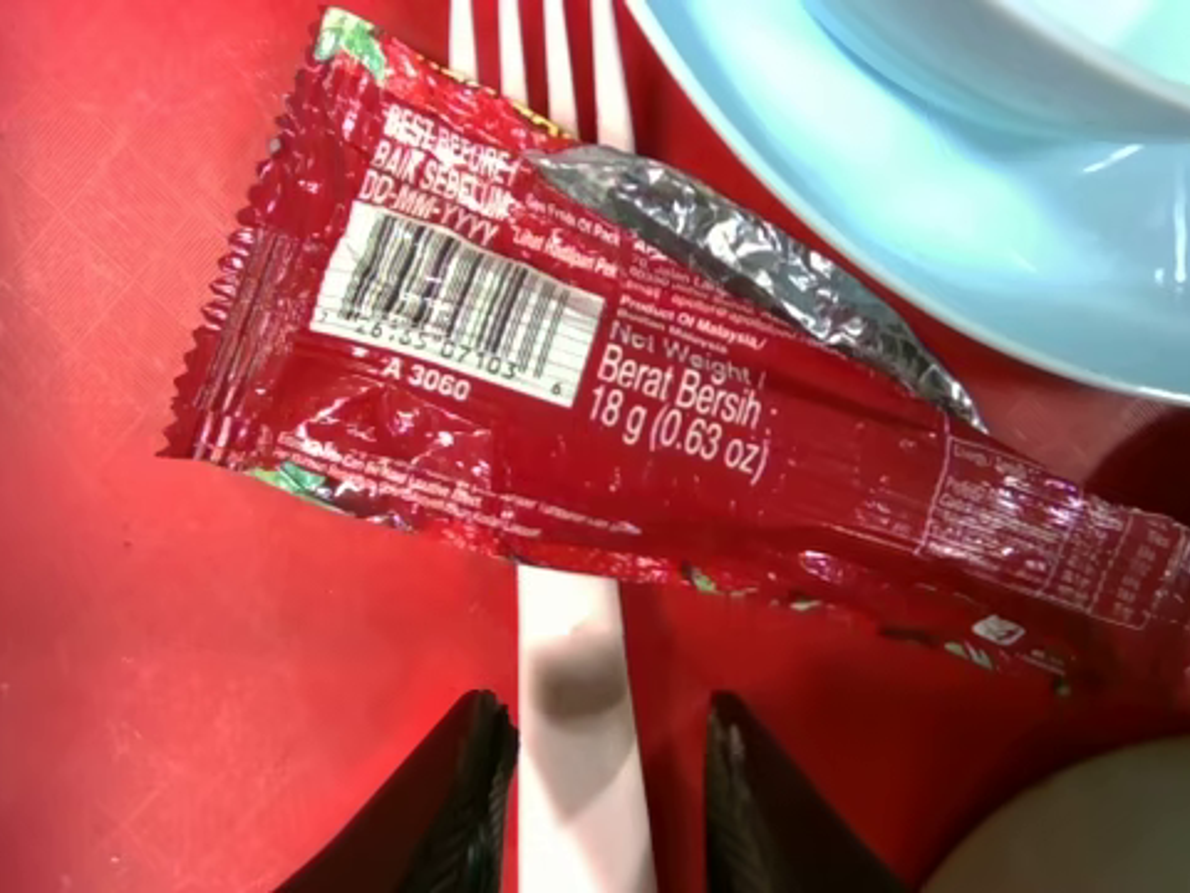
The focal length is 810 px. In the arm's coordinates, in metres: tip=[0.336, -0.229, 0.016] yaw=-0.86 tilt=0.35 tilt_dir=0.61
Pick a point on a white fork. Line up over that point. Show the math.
White fork: at (559, 651)
Going straight down, the gripper lands at: (597, 681)
Error right in the picture ~ -0.005 m
Error up in the picture ~ 0.003 m
Picture right, in the arm's axes = (cos(yaw), sin(yaw)) = (cos(-0.86), sin(-0.86)) = (0.652, -0.758)
Picture up, in the arm's axes = (-sin(yaw), cos(yaw)) = (0.758, 0.652)
Move = error right * picture right + error up * picture up = -0.005 * (0.652, -0.758) + 0.003 * (0.758, 0.652) = (-0.001, 0.006) m
Target = tip + move = (0.336, -0.229) + (-0.001, 0.006) = (0.335, -0.223) m
Distance to move = sqrt((-0.001)**2 + 0.006**2) = 0.006 m
Already lined up (within 0.02 m)? 0.006 < 0.02, so yes
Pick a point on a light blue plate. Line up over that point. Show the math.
Light blue plate: at (1002, 274)
Going straight down, the gripper lands at: (597, 681)
Error right in the picture ~ 0.052 m
Error up in the picture ~ 0.056 m
Picture right, in the arm's axes = (cos(yaw), sin(yaw)) = (cos(-0.86), sin(-0.86)) = (0.652, -0.758)
Picture up, in the arm's axes = (-sin(yaw), cos(yaw)) = (0.758, 0.652)
Move = error right * picture right + error up * picture up = 0.052 * (0.652, -0.758) + 0.056 * (0.758, 0.652) = (0.076, -0.003) m
Target = tip + move = (0.336, -0.229) + (0.076, -0.003) = (0.412, -0.232) m
Distance to move = sqrt(0.076**2 + (-0.003)**2) = 0.076 m
Already lined up (within 0.02 m)? 0.076 >= 0.02, so no
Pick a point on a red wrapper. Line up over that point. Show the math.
Red wrapper: at (658, 422)
Going straight down, the gripper lands at: (597, 681)
Error right in the picture ~ 0.007 m
Error up in the picture ~ 0.036 m
Picture right, in the arm's axes = (cos(yaw), sin(yaw)) = (cos(-0.86), sin(-0.86)) = (0.652, -0.758)
Picture up, in the arm's axes = (-sin(yaw), cos(yaw)) = (0.758, 0.652)
Move = error right * picture right + error up * picture up = 0.007 * (0.652, -0.758) + 0.036 * (0.758, 0.652) = (0.032, 0.018) m
Target = tip + move = (0.336, -0.229) + (0.032, 0.018) = (0.368, -0.211) m
Distance to move = sqrt(0.032**2 + 0.018**2) = 0.037 m
Already lined up (within 0.02 m)? 0.037 >= 0.02, so no
